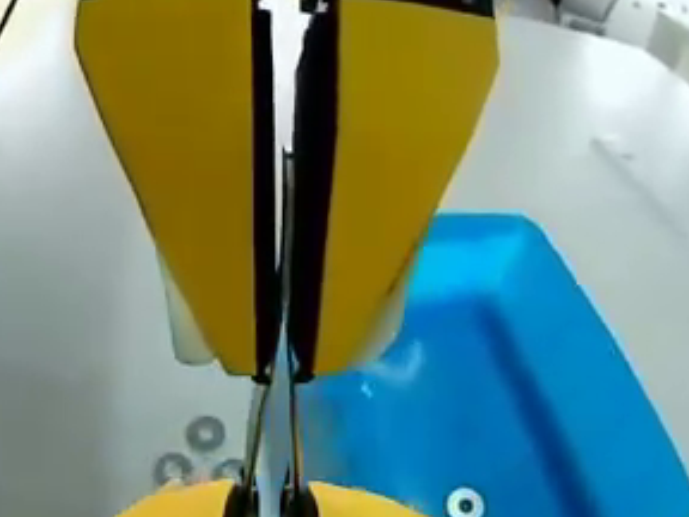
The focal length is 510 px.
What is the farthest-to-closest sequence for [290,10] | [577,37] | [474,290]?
[577,37] > [290,10] > [474,290]

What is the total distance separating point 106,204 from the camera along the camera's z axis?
27.5cm

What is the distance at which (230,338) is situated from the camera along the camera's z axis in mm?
59

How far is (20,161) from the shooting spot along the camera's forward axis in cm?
29.2

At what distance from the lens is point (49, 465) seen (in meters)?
0.16

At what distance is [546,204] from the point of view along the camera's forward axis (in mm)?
359

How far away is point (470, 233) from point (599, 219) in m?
0.19

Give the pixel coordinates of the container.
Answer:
(558, 417)

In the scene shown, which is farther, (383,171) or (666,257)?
(666,257)

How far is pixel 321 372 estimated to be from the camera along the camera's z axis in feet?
0.21

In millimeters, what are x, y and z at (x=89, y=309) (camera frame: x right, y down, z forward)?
(-121, 25, 219)

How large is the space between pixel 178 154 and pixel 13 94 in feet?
1.40

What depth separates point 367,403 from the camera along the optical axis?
8.26 inches

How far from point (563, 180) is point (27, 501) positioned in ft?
1.37

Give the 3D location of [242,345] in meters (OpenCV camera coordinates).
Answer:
(-0.012, 0.011, 0.060)

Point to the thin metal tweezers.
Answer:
(254, 448)

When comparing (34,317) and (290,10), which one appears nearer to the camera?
(34,317)

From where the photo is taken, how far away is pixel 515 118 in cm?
46.3

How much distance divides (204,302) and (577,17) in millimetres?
2419
